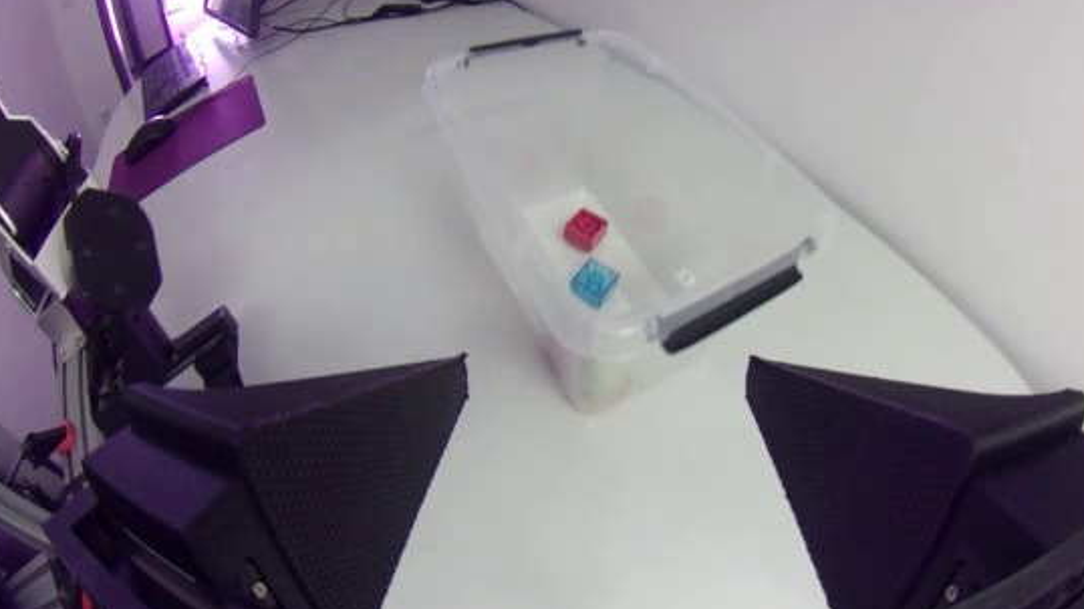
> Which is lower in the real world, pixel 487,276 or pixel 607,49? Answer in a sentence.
Pixel 487,276 is lower.
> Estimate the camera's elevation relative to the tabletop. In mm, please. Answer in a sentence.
It's 345 mm up.
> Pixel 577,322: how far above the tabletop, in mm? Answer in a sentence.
It's 177 mm up.
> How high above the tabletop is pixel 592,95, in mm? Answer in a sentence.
Its height is 118 mm.
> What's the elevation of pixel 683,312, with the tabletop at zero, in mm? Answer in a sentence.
It's 172 mm up.
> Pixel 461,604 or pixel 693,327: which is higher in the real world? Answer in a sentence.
Pixel 693,327 is higher.
